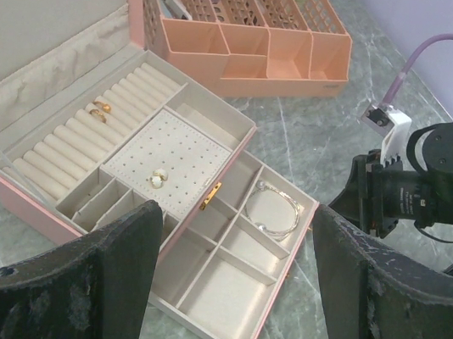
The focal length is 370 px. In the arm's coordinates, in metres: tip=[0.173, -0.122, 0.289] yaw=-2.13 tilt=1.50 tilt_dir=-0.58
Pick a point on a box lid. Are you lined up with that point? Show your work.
Box lid: pixel (6, 27)
Going straight down, the gripper lands at: (145, 330)
Error right in the image ~ -0.168 m
Error up in the image ~ 0.187 m
Image right, in the arm's axes = (cos(yaw), sin(yaw)) = (cos(-2.13), sin(-2.13)) = (-0.531, -0.848)
Image up, in the arm's axes = (-sin(yaw), cos(yaw)) = (0.848, -0.531)
Move = error right * image right + error up * image up = -0.168 * (-0.531, -0.848) + 0.187 * (0.848, -0.531) = (0.248, 0.043) m
Goal = tip + move = (0.173, -0.122) + (0.248, 0.043) = (0.421, -0.079) m
Distance to move = sqrt(0.248**2 + 0.043**2) = 0.252 m
Lined up (within 0.02 m)? 0.252 >= 0.02, so no
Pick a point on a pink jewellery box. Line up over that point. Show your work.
Pink jewellery box: pixel (61, 106)
Going straight down, the gripper lands at: (145, 330)
Error right in the image ~ -0.130 m
Error up in the image ~ 0.191 m
Image right, in the arm's axes = (cos(yaw), sin(yaw)) = (cos(-2.13), sin(-2.13)) = (-0.531, -0.848)
Image up, in the arm's axes = (-sin(yaw), cos(yaw)) = (0.848, -0.531)
Move = error right * image right + error up * image up = -0.130 * (-0.531, -0.848) + 0.191 * (0.848, -0.531) = (0.231, 0.009) m
Goal = tip + move = (0.173, -0.122) + (0.231, 0.009) = (0.404, -0.113) m
Distance to move = sqrt(0.231**2 + 0.009**2) = 0.231 m
Already lined up (within 0.02 m)? 0.231 >= 0.02, so no
